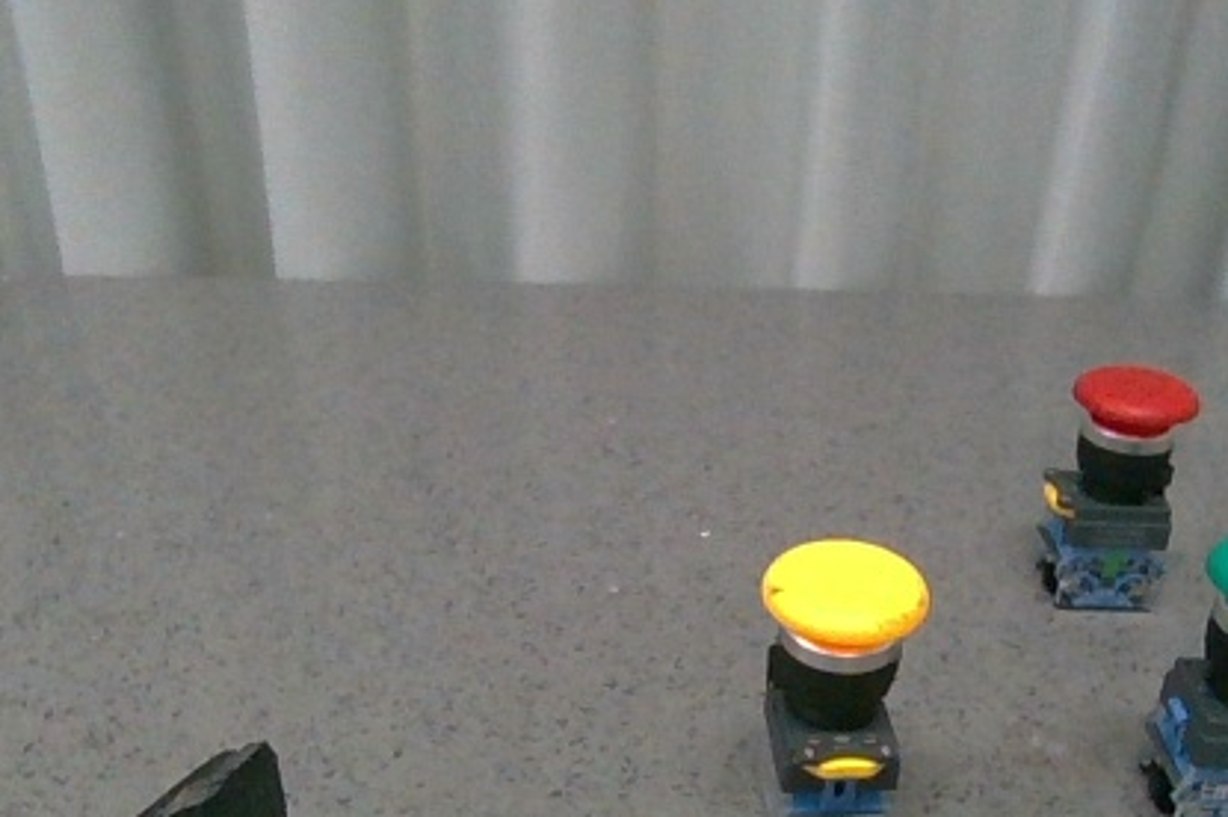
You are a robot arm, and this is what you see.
Looking at a transparency of this image from the side where it reads correctly, is the yellow button seen at x=850, y=596 to the left or right?
right

If the red-capped button seen at x=1131, y=401 is going to bump into the yellow button seen at x=850, y=596 by moving sideways, it has to move which way in the picture, left or right?
left

Say the red-capped button seen at x=1131, y=401 is blown rightward. Does it drift toward the edge or the middle of the image?
the edge

